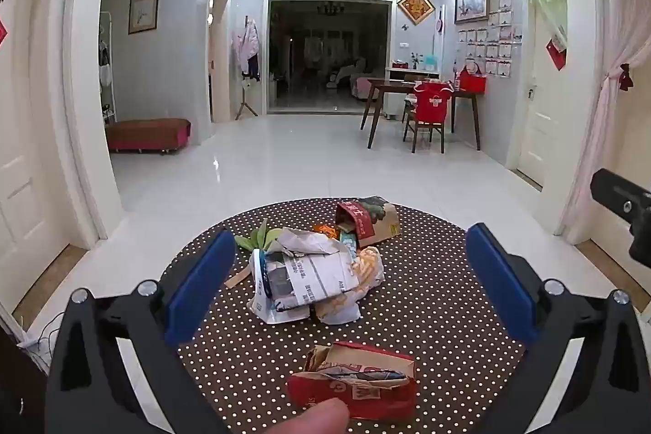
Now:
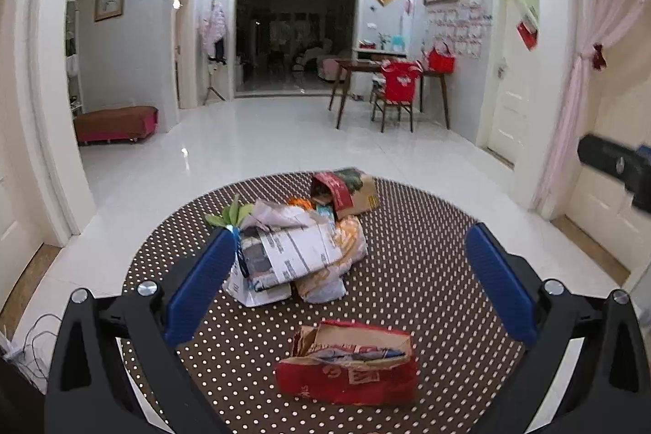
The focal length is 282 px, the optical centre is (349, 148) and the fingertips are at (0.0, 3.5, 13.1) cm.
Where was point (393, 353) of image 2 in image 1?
[395, 375]
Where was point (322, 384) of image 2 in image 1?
[328, 397]
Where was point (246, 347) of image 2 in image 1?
[264, 360]
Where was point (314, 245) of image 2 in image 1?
[333, 272]
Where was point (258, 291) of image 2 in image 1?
[279, 311]
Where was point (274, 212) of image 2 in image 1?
[299, 239]
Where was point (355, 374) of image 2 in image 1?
[358, 391]
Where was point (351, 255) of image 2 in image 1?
[368, 282]
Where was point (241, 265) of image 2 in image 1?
[265, 286]
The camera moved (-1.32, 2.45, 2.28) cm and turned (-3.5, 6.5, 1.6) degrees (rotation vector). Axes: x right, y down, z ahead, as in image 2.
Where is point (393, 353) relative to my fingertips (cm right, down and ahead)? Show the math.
In image 1: (395, 375)
Lens distortion: too large to triangulate
Depth by eye ≈ 20.2 cm
Right of the camera ≈ 4.0 cm
Down from the camera ≈ 18.4 cm
Offset = (right, down, depth) − fingertips = (4.0, 18.4, 20.2) − (0.0, 3.5, 13.1) = (4.0, 14.9, 7.1) cm
Between the fingers? no
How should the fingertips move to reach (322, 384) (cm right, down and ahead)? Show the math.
In image 1: (328, 397)
Lens distortion: too large to triangulate
Depth by eye ≈ 18.5 cm
Right of the camera ≈ -2.4 cm
Down from the camera ≈ 21.0 cm
Offset = (right, down, depth) − fingertips = (-2.4, 21.0, 18.5) − (0.0, 3.5, 13.1) = (-2.4, 17.5, 5.4) cm
Between the fingers? no
